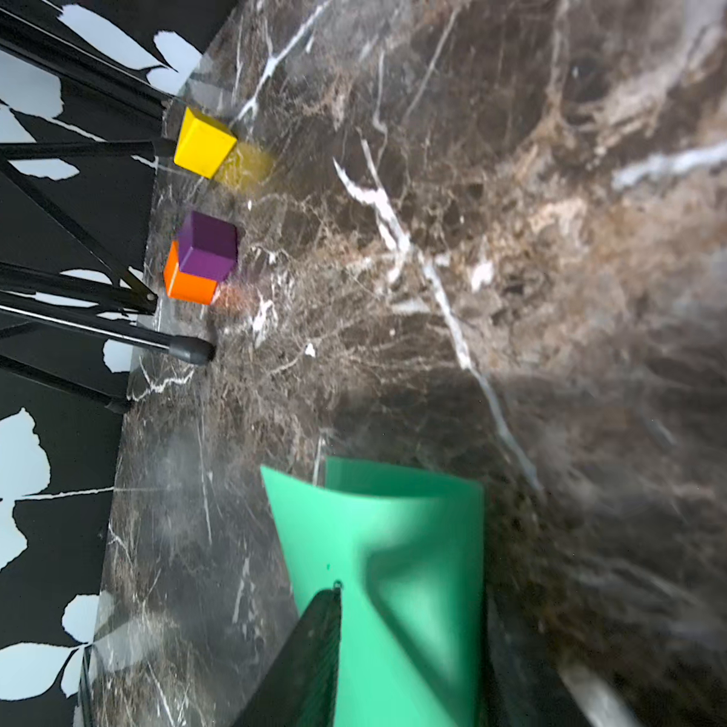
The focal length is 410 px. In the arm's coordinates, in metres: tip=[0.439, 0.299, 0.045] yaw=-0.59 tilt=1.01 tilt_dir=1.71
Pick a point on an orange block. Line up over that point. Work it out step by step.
Orange block: at (186, 286)
Going straight down, the gripper lands at: (480, 583)
Gap right in the picture ≈ -0.228 m
Gap up in the picture ≈ 0.146 m
Picture right, in the arm's axes = (cos(yaw), sin(yaw)) = (cos(-0.59), sin(-0.59)) = (0.831, -0.556)
Picture up, in the arm's axes = (-sin(yaw), cos(yaw)) = (0.556, 0.831)
Move = gap right × picture right + gap up × picture up = -0.228 × (0.831, -0.556) + 0.146 × (0.556, 0.831) = (-0.108, 0.248) m
Target = tip + move = (0.439, 0.299) + (-0.108, 0.248) = (0.331, 0.547) m
Length of the move = √((-0.108)² + 0.248²) = 0.270 m
Already lined up (within 0.02 m)? 0.270 ≥ 0.02, so no
